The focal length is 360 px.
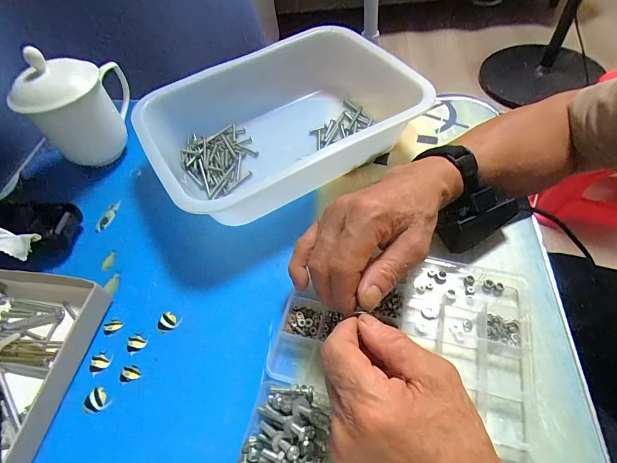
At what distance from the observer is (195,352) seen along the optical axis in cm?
30.7

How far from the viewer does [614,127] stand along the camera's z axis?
30.0 cm

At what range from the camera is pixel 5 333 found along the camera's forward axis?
322 mm

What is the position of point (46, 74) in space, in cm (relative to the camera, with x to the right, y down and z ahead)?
(-27.3, -16.4, 37.8)

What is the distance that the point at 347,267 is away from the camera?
24.2 centimetres

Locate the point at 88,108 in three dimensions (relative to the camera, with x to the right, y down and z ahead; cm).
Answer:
(-23.8, -13.4, 39.2)

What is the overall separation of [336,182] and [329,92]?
6.18 inches

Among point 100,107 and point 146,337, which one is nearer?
point 146,337

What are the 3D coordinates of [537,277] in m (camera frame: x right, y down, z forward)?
(0.203, 0.041, 0.320)

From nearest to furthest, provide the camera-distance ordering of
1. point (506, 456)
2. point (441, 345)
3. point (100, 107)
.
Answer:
point (506, 456) < point (441, 345) < point (100, 107)

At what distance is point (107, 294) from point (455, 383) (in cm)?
29.1

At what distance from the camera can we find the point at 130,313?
1.091ft

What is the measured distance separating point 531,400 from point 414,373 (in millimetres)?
125

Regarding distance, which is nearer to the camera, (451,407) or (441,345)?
(451,407)

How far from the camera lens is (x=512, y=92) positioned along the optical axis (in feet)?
4.08

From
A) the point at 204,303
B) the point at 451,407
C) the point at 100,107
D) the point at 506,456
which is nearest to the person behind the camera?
the point at 451,407

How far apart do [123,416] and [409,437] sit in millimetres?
223

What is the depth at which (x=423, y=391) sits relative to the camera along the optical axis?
199mm

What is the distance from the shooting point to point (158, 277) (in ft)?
1.16

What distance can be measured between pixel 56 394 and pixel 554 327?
0.41m

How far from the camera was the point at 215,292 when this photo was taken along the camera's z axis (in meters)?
0.34

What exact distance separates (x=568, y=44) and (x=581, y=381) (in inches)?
51.06

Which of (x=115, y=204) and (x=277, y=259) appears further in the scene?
(x=115, y=204)
